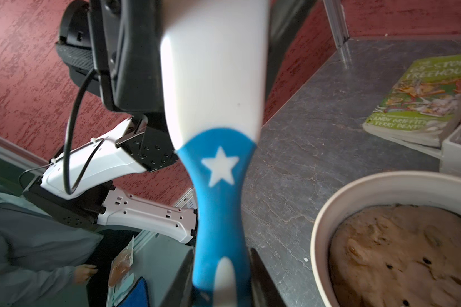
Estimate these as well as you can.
Please give the horizontal and the vertical move that line up the jaws with the blue handle. Roughly is fine.
left 0in; up 2in
